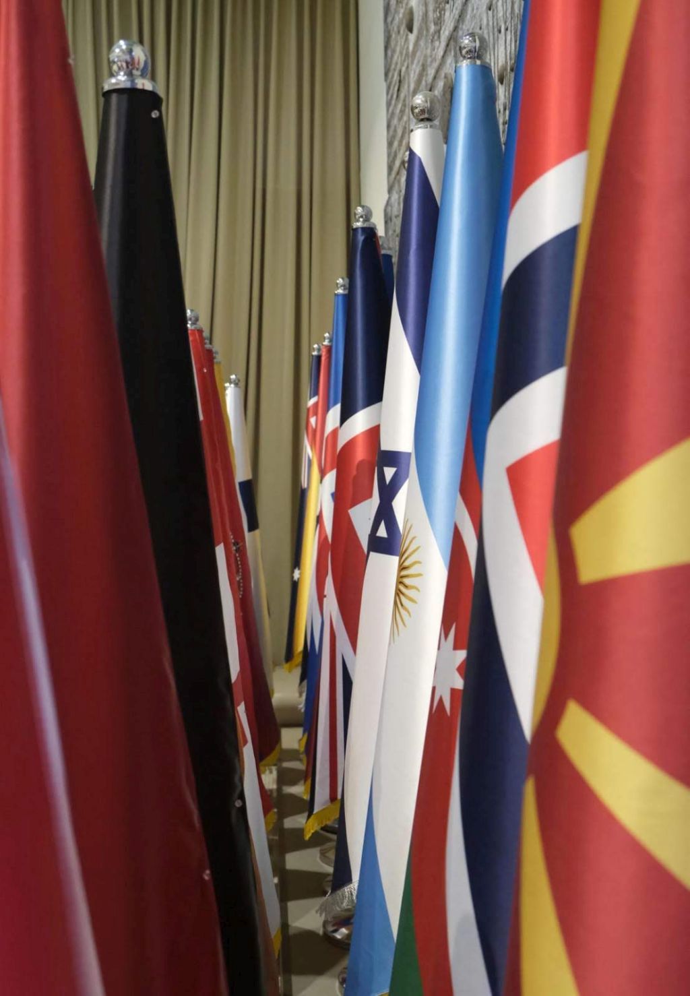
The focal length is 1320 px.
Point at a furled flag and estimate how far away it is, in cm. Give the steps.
Pixel: (439, 753)
Endpoints: (418, 990), (523, 7)
Size in the image = √((523 - 418)² + (990 - 7)²) = 989 px
Real size ≈ 150.0 cm
Distance = focal length · real size / size in the image = 1320 · 150.0 / 989 = 200.2 cm
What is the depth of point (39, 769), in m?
1.608
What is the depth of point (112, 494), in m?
1.936
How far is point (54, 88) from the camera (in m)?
1.921
